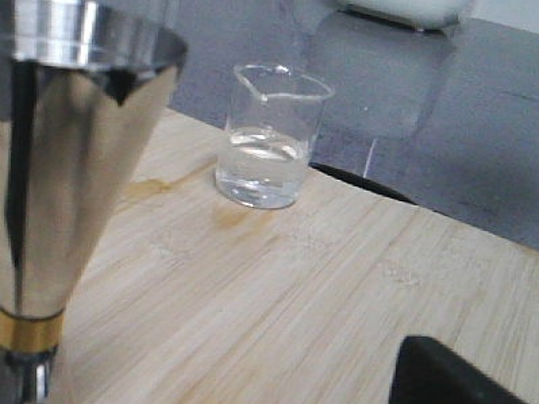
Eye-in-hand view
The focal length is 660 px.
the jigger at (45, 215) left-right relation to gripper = left
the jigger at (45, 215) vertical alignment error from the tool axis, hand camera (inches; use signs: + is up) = +1
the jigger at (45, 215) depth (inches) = 5
